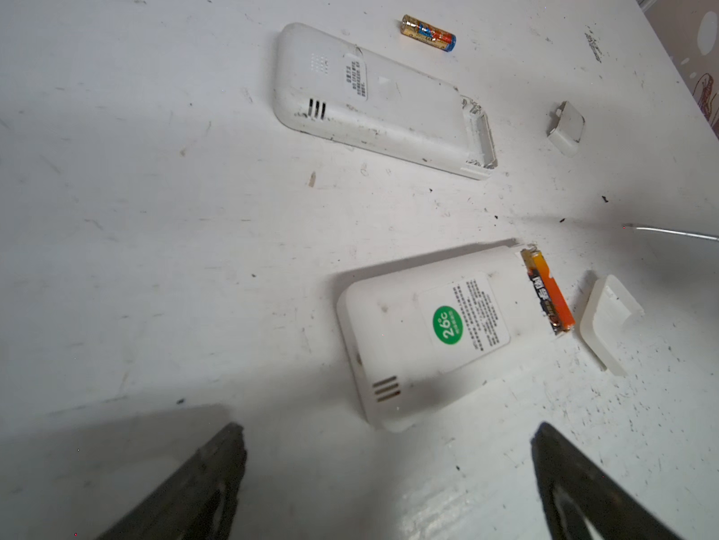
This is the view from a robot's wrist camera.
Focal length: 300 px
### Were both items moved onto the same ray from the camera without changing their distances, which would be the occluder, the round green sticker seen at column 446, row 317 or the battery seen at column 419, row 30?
the round green sticker

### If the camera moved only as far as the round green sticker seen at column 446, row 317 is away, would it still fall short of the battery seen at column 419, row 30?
yes

